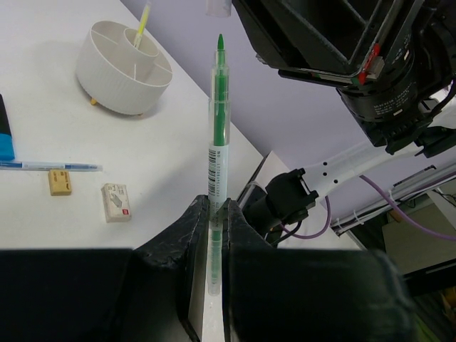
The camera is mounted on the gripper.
Quick check: width of the whitish eraser @ [117, 211]? Roughly is fine.
About 3 centimeters.
Give the true size of the whitish eraser @ [117, 211] along its longest axis. Roughly is fine.
About 6 centimeters.
If you measured from the camera, would the whitish eraser @ [117, 211] or the pale yellow pen be closer?
The whitish eraser.
